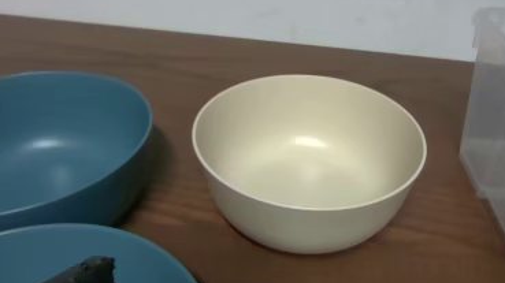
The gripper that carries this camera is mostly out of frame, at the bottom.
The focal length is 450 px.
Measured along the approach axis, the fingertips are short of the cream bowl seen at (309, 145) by 27cm.
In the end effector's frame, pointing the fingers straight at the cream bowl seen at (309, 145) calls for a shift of 1cm left and 12cm down.
